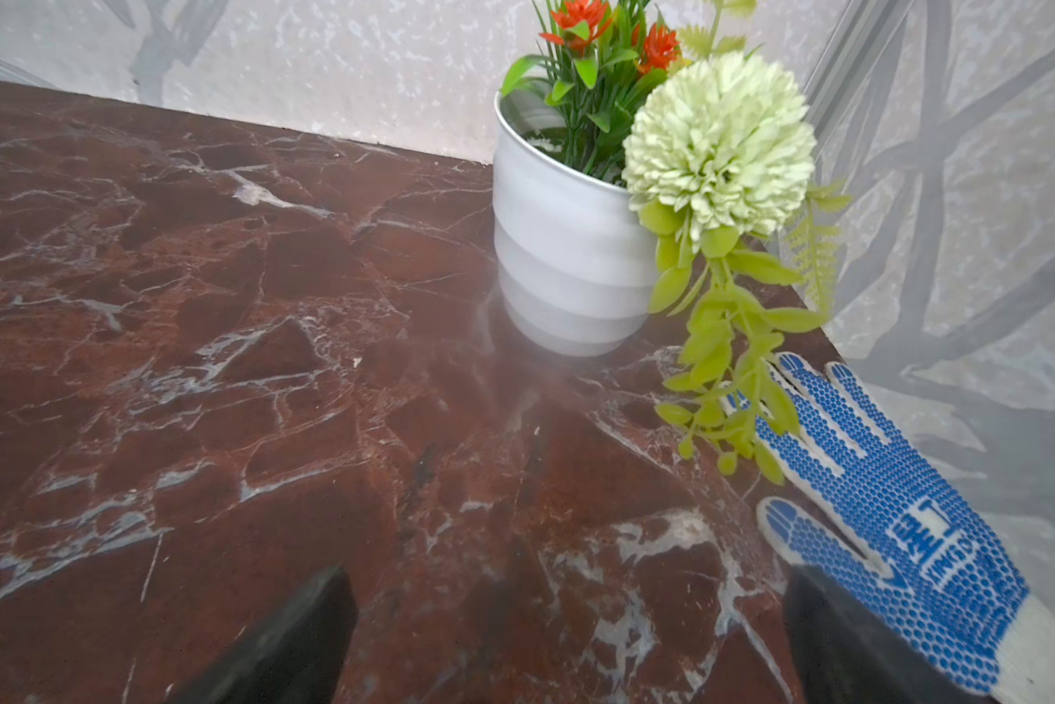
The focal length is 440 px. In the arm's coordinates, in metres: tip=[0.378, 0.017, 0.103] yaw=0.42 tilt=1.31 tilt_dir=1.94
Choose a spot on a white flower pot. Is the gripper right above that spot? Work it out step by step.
White flower pot: pixel (576, 243)
Where the gripper would land: (509, 692)
Offset right in the picture ≈ 0.009 m
Offset up in the picture ≈ 0.137 m
Picture right, in the arm's axes = (cos(yaw), sin(yaw)) = (cos(0.42), sin(0.42)) = (0.913, 0.408)
Picture up, in the arm's axes = (-sin(yaw), cos(yaw)) = (-0.408, 0.913)
Move = offset right × picture right + offset up × picture up = 0.009 × (0.913, 0.408) + 0.137 × (-0.408, 0.913) = (-0.048, 0.129) m
New position = tip + move = (0.378, 0.017) + (-0.048, 0.129) = (0.330, 0.146) m
Distance to move = √((-0.048)² + 0.129²) = 0.138 m
Lined up (within 0.02 m)? 0.138 ≥ 0.02, so no
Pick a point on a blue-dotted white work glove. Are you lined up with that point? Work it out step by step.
Blue-dotted white work glove: pixel (929, 570)
Where the gripper would land: (509, 692)
Offset right in the picture ≈ 0.209 m
Offset up in the picture ≈ 0.052 m
Picture right, in the arm's axes = (cos(yaw), sin(yaw)) = (cos(0.42), sin(0.42)) = (0.913, 0.408)
Picture up, in the arm's axes = (-sin(yaw), cos(yaw)) = (-0.408, 0.913)
Move = offset right × picture right + offset up × picture up = 0.209 × (0.913, 0.408) + 0.052 × (-0.408, 0.913) = (0.170, 0.133) m
New position = tip + move = (0.378, 0.017) + (0.170, 0.133) = (0.548, 0.150) m
Distance to move = √(0.170² + 0.133²) = 0.216 m
Lined up (within 0.02 m)? 0.216 ≥ 0.02, so no
